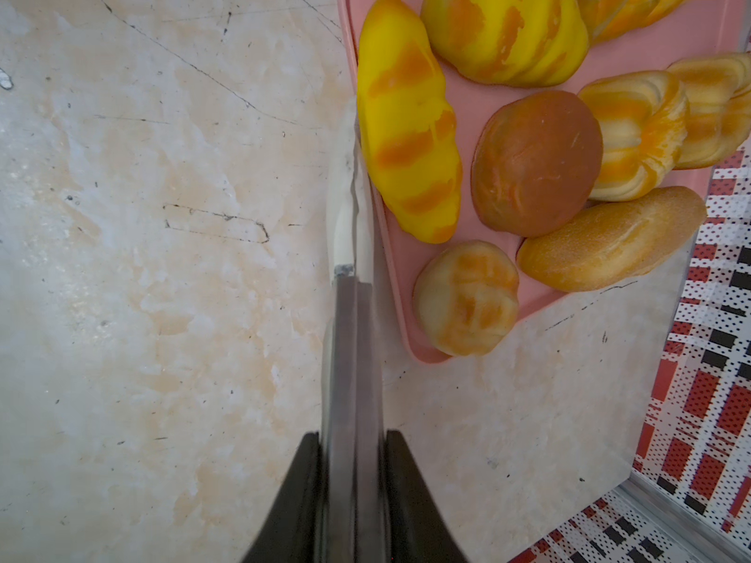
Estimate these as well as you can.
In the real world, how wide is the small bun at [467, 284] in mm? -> 70
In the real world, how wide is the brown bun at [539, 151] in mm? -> 81
